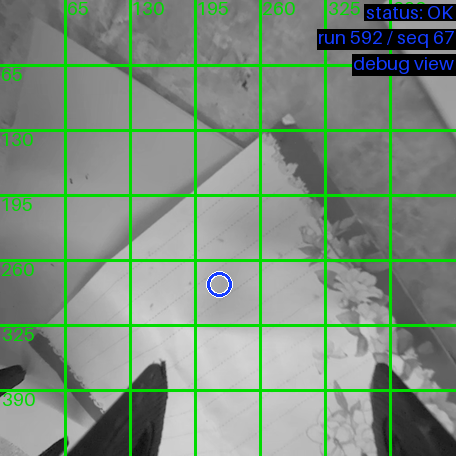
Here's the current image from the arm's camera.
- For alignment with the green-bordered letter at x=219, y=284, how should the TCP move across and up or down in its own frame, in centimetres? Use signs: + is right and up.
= [-1.5, +1.3]
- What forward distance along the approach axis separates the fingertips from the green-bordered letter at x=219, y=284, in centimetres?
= 2.9
